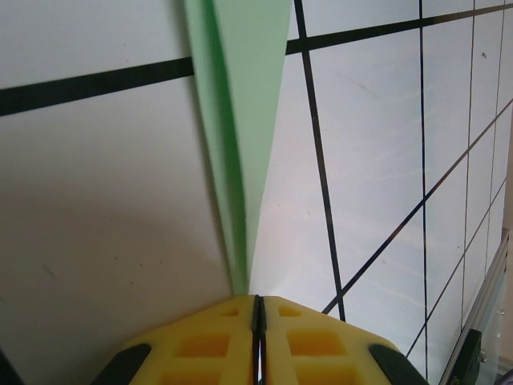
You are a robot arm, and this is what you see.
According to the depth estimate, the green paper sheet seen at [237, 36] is 0.08 metres from the camera.
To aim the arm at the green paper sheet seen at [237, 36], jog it 0.01 metres to the left and 0.07 metres up.
